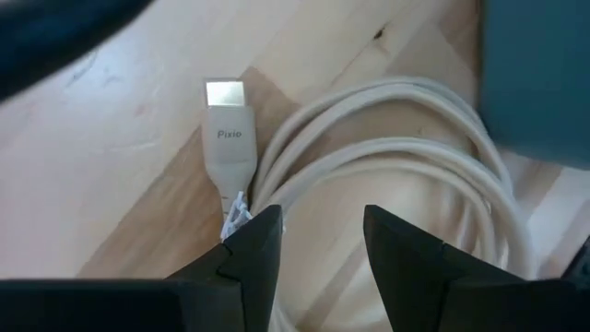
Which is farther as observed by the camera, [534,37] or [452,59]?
[452,59]

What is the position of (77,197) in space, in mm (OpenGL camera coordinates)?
(-77, -10, -104)

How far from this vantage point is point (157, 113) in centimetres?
10.8

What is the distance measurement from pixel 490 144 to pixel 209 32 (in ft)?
0.450

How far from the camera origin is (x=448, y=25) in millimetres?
136

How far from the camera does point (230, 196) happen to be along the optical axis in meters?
0.114

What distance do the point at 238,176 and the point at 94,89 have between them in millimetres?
57

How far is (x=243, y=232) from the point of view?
81mm

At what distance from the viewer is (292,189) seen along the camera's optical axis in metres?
0.120

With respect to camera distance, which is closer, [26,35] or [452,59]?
[26,35]

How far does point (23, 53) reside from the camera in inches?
3.73

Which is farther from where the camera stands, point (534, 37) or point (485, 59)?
point (485, 59)

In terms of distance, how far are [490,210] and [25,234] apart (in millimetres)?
199

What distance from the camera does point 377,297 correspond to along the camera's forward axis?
14.1 cm

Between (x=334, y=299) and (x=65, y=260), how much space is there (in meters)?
0.107

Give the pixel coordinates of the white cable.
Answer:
(396, 146)

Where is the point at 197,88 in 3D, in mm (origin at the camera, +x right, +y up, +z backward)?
(-37, 30, -110)

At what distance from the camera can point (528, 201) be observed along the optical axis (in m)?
0.165
